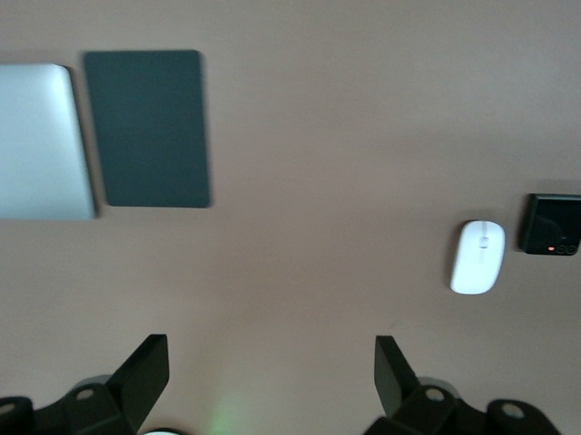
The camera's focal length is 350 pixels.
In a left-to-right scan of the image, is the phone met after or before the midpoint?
after

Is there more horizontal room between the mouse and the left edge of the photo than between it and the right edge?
yes

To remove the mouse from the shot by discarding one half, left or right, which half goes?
right

